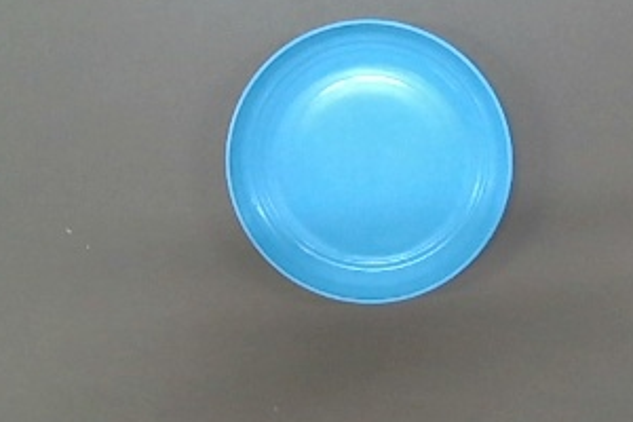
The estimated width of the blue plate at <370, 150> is 19.6 cm.
